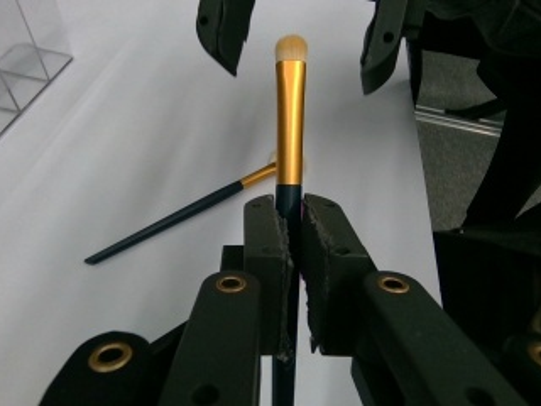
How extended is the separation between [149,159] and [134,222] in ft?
0.176

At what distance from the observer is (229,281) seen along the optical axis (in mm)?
70

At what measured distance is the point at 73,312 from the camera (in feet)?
0.636

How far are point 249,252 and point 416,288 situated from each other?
33mm

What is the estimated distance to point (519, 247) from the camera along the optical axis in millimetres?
339

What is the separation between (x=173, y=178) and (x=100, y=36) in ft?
0.636

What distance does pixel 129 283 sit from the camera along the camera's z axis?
20.7 cm

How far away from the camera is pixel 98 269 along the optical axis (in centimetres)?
20.9

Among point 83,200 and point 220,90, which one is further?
point 220,90

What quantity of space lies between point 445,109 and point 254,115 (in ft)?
4.286

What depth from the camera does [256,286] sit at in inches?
2.72

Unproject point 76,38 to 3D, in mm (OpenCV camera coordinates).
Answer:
(-184, -157, 340)

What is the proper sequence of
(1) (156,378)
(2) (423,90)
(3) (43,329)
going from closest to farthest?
1. (1) (156,378)
2. (3) (43,329)
3. (2) (423,90)

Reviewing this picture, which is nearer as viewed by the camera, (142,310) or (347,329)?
(347,329)

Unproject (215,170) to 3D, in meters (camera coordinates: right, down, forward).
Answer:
(-0.040, -0.024, 0.264)

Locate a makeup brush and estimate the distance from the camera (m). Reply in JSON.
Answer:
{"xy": [289, 119], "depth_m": 0.092}

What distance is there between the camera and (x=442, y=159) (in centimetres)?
122.5

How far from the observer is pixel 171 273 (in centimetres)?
21.4
